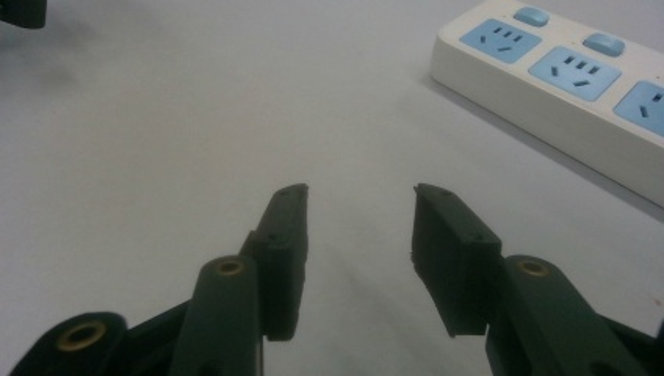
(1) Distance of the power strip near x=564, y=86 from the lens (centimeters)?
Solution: Along the camera's viewing axis, the power strip near x=564, y=86 is 16.6 cm out.
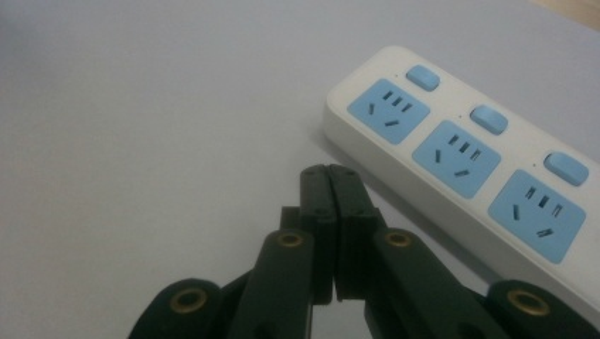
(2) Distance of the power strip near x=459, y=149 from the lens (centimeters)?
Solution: Along the camera's viewing axis, the power strip near x=459, y=149 is 15.6 cm out.
